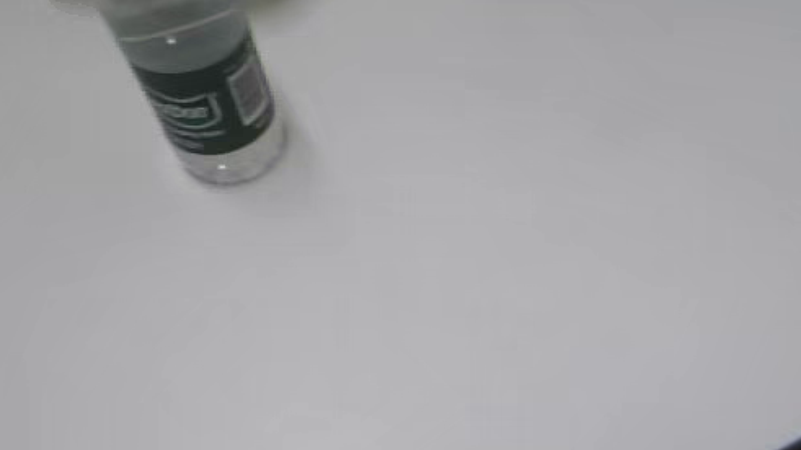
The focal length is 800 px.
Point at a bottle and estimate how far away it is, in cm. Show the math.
Location: (183, 35)
Edge pixels: (147, 96), (252, 40)
Size in pixels = √((252 - 147)² + (96 - 40)²) = 119 px
Physical size ≈ 5.5 cm
Depth = focal length · physical size / size in pixels = 800 · 5.5 / 119 = 37.0 cm
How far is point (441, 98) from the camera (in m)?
0.452
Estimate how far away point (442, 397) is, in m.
0.360
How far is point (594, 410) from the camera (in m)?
0.356
